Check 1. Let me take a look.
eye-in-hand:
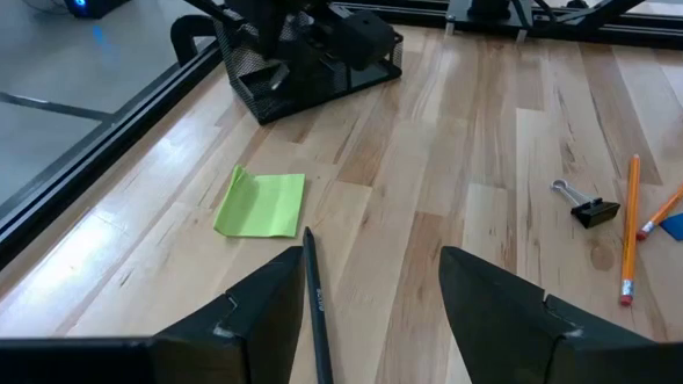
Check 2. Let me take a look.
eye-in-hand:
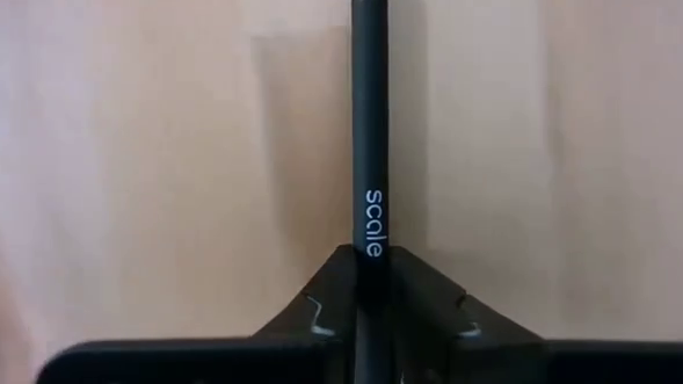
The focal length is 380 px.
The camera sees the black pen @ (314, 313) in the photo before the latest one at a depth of 27.3 cm.
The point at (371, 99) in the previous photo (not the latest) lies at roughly 47.5 cm from the camera.
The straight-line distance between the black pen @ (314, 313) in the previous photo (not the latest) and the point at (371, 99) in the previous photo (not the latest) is 29.4 cm.
